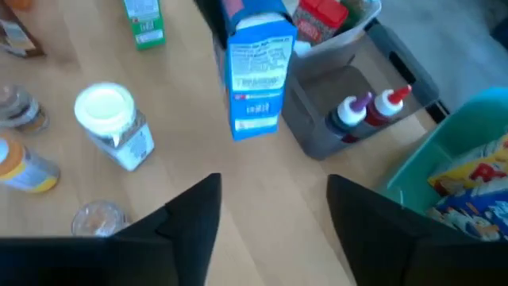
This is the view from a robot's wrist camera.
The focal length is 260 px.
Q1. Measure the sideways offset of the small jar at pixel <24, 116> from the jaws. Don't use digits.
A1. Left by twenty-five centimetres

Q2. Measure the sideways offset of the white-capped jar at pixel <109, 117> from the jaws. Don't use digits.
A2. Left by thirteen centimetres

Q3. Measure the sideways offset of the teal bin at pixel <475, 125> from the jaws. Don't use digits.
A3. Right by twenty-nine centimetres

Q4. Measure the sideways offset of the blue-and-white carton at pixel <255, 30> from the jaws. Don't use digits.
A4. Left by one centimetre

Q5. What is the projected distance from the fingertips to the small jar at pixel <24, 116> along the approach direction? Don't use digits.
A5. Sixteen centimetres

